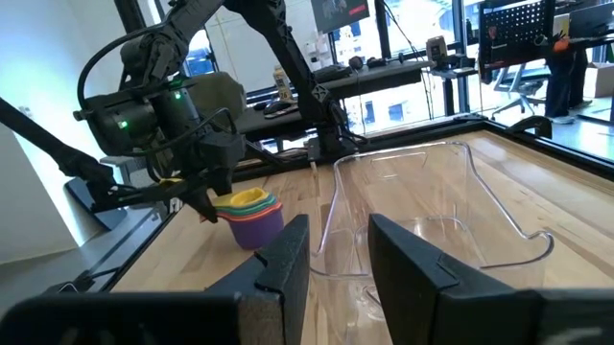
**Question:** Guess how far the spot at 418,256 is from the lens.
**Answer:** Around 7.3 cm

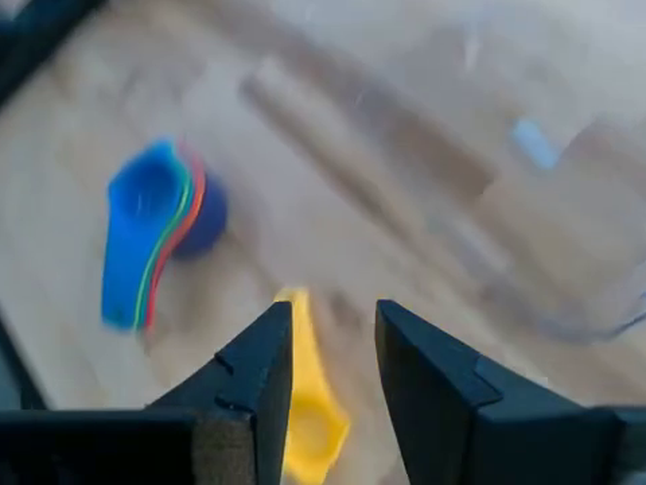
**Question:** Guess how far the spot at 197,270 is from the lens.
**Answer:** Around 37.1 cm

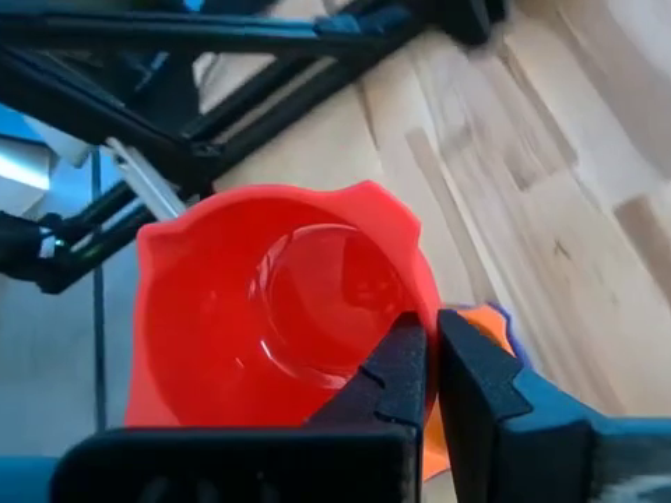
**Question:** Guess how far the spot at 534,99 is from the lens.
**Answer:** Around 31.5 cm

